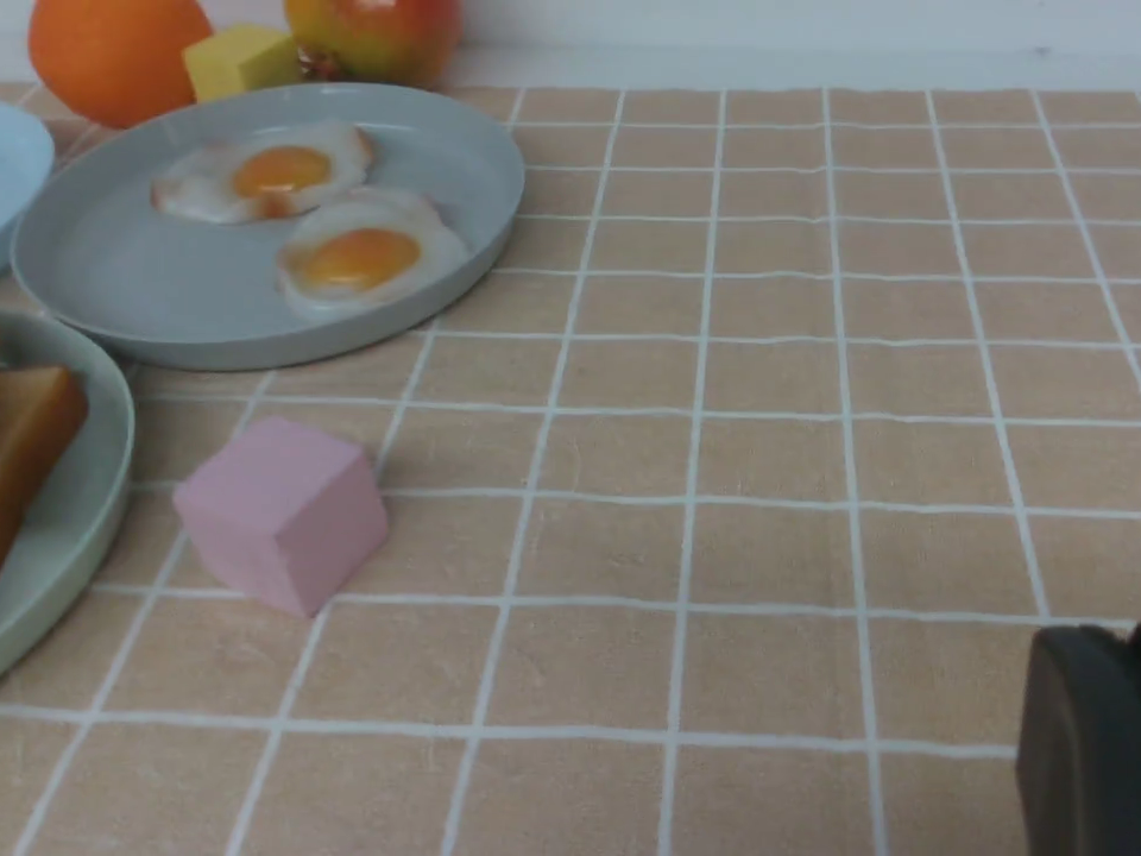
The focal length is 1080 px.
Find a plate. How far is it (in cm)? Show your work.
Location: (156, 281)
Edges: (24, 286), (523, 171)
Size in the image = √((523 - 24)² + (286 - 171)²) = 512 px
True size ≈ 18.1 cm
Depth = focal length × true size / size in the image = 1080 × 18.1 / 512 = 38.2 cm
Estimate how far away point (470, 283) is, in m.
0.386
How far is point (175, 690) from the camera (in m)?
0.271
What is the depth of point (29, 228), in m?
0.397
